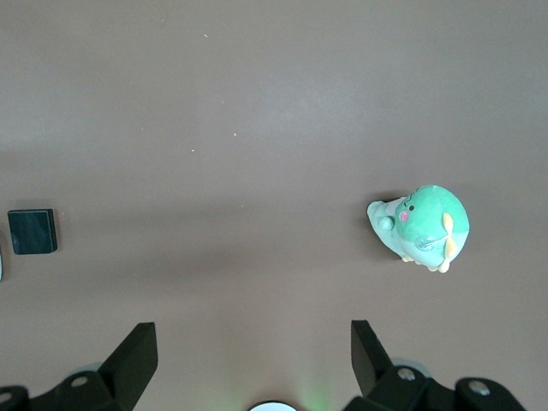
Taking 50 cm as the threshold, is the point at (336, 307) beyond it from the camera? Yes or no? Yes
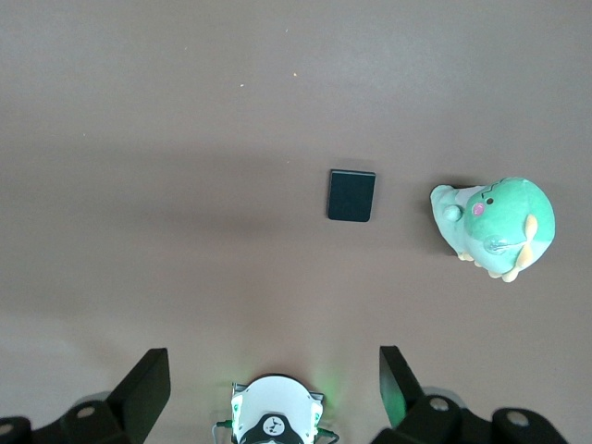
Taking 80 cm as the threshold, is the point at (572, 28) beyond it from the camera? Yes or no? No
